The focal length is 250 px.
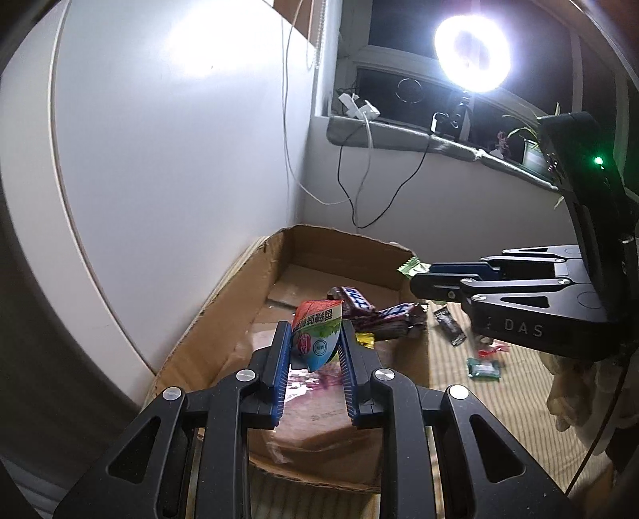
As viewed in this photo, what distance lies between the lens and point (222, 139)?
24.0 centimetres

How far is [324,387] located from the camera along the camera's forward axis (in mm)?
161

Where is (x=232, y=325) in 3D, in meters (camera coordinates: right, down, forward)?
(-0.076, 0.056, 0.213)

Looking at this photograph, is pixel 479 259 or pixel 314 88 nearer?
pixel 314 88

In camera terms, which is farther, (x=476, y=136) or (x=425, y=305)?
(x=476, y=136)

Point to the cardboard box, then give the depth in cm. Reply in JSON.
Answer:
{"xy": [224, 304], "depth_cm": 20.1}

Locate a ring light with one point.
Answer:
[471,54]

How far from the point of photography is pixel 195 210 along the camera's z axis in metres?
0.228

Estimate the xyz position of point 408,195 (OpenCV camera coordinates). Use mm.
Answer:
(261, -193, 631)

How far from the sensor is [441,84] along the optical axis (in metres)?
0.958

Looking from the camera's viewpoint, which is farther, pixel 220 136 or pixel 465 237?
pixel 465 237

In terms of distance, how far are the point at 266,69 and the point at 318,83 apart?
324 millimetres

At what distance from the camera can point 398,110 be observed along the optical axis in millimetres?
1149

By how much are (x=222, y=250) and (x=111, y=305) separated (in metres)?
0.180

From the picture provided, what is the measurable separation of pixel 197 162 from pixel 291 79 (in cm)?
31.2

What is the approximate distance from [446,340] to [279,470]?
0.755ft

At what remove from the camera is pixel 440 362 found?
0.224m

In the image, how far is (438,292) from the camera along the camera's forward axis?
0.144 meters

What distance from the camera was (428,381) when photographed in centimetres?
14.2
